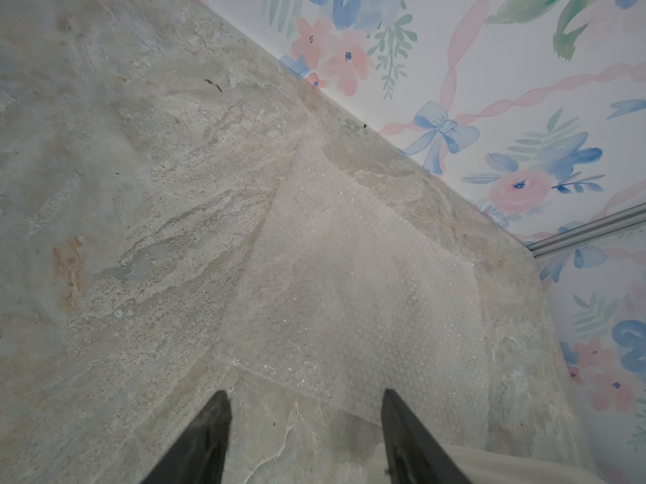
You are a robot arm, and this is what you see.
Give the depth of the spot at pixel (33, 402) relative to the camera.
Around 163mm.

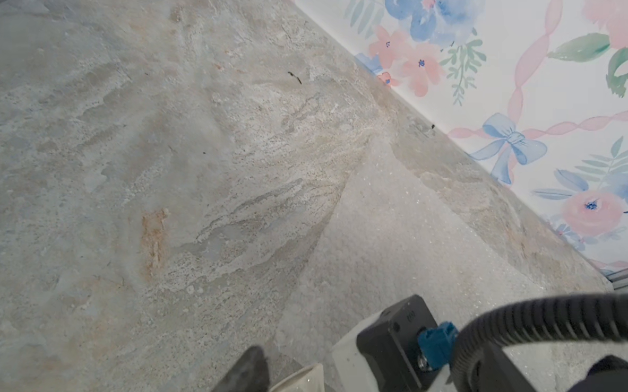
Give the depth of the spot at pixel (601, 78) relative to the camera.
Around 505mm.

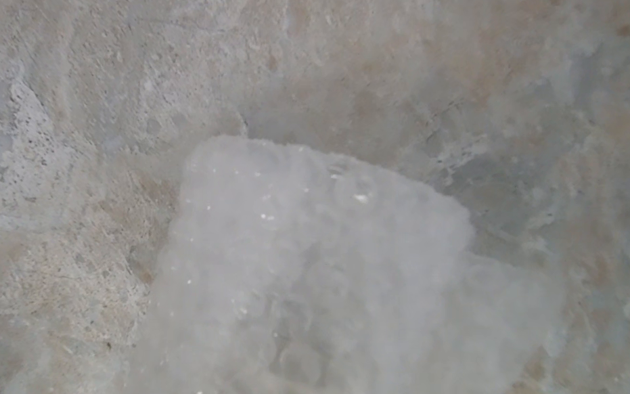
Give the depth of the spot at pixel (135, 225) relative to the camera.
Around 155mm.

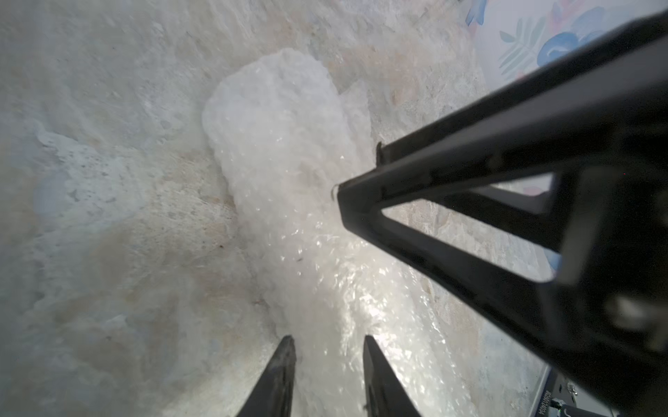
Give the depth of the spot at pixel (444, 55) relative to the camera.
Around 410mm.

